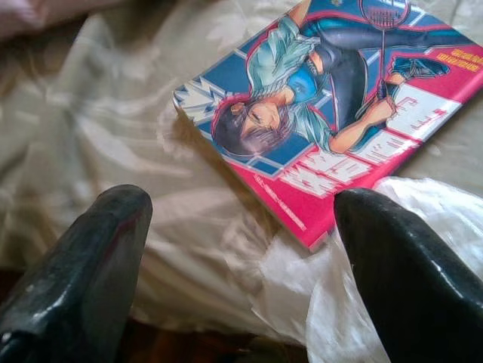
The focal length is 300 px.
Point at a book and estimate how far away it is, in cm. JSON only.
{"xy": [333, 122], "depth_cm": 22.3}
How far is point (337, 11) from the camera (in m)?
0.251
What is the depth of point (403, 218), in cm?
7.3
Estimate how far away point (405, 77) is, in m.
0.226
